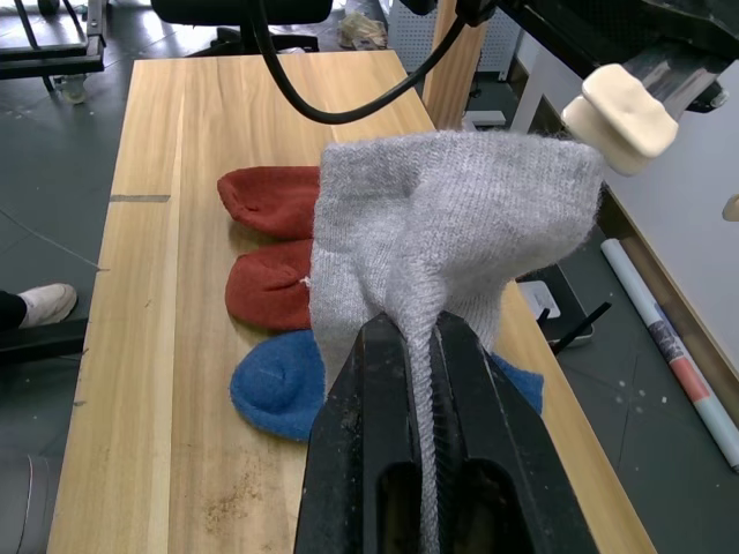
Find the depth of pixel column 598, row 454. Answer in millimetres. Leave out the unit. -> 259
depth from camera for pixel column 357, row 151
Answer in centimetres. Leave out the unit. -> 10.6
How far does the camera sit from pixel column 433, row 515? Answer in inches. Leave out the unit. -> 2.6
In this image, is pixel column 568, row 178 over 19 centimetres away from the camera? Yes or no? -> No
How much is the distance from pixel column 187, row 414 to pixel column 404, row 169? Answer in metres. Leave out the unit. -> 0.202
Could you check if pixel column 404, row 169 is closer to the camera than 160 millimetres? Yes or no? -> Yes
